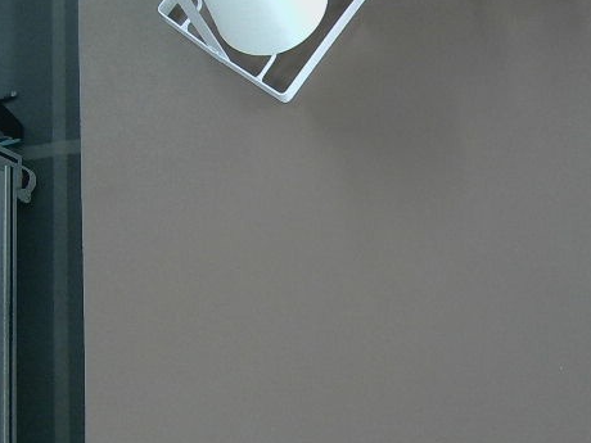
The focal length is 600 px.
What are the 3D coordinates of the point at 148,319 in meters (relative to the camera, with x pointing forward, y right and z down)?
(0.446, -0.109, 0.073)

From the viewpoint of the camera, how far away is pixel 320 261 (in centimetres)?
43.1

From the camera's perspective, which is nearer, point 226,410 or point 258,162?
point 226,410

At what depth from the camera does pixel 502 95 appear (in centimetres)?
43.2

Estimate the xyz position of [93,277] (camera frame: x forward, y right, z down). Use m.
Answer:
(0.463, -0.154, 0.043)

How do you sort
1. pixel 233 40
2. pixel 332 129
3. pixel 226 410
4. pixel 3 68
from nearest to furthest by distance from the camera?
pixel 233 40
pixel 226 410
pixel 332 129
pixel 3 68

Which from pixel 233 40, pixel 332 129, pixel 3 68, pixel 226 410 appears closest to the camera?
pixel 233 40

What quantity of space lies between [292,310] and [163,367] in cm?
10.4

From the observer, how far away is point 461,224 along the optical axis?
418 mm

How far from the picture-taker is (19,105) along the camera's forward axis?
60.96 inches

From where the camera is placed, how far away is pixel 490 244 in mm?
411

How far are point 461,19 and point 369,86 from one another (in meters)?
0.085

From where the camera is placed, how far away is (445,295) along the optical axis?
41.0cm

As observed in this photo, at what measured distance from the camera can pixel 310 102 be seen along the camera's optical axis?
18.05 inches

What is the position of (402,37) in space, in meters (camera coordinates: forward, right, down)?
(0.455, 0.081, -0.138)

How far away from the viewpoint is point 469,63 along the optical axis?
0.441 m

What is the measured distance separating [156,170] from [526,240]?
0.279m

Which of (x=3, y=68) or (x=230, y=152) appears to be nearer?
(x=230, y=152)

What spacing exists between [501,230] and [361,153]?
115 mm

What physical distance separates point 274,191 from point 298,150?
0.118 ft

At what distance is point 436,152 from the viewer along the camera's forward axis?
43.2cm

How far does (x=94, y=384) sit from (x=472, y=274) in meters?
0.287

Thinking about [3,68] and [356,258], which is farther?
[3,68]
